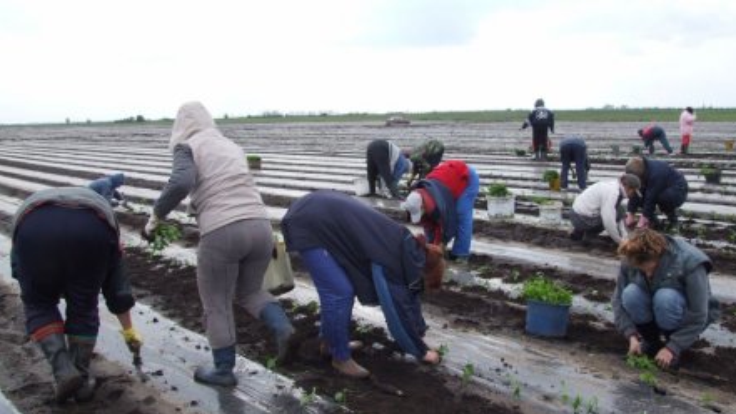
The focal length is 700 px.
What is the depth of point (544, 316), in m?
4.949
